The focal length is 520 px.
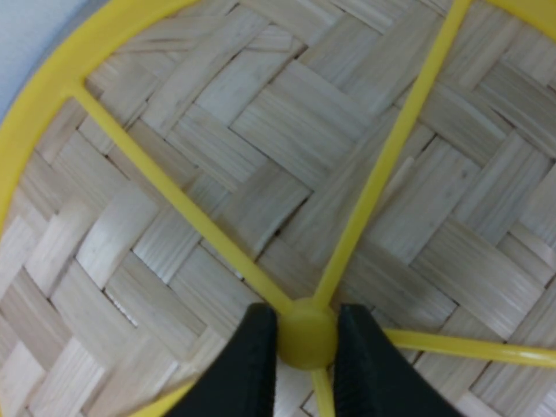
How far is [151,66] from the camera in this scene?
14.5 centimetres

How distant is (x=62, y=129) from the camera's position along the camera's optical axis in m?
0.148

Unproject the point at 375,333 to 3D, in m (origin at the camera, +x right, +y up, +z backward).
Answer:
(0.019, -0.024, -0.099)

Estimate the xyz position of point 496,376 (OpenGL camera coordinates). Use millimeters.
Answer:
(48, -37, -114)

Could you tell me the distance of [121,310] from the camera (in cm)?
13.3

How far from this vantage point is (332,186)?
0.129 metres

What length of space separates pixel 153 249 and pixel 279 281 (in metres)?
0.034

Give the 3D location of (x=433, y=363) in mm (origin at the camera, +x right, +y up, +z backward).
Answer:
(35, -35, -118)

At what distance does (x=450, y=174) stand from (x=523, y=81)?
3.2cm

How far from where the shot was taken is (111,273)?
0.136m

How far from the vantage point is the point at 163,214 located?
0.442ft

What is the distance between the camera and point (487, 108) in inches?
5.08

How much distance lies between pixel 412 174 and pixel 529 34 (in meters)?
0.050

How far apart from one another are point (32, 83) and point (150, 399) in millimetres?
93

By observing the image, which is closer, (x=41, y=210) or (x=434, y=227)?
(x=434, y=227)

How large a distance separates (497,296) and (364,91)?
6.0 centimetres

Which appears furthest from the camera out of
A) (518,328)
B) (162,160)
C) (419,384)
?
(162,160)

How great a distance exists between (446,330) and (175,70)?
96mm

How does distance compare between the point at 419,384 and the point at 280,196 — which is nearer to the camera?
the point at 419,384

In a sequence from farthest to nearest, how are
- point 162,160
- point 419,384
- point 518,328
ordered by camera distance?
1. point 162,160
2. point 518,328
3. point 419,384

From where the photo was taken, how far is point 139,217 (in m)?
0.136

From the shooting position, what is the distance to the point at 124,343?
0.431 ft
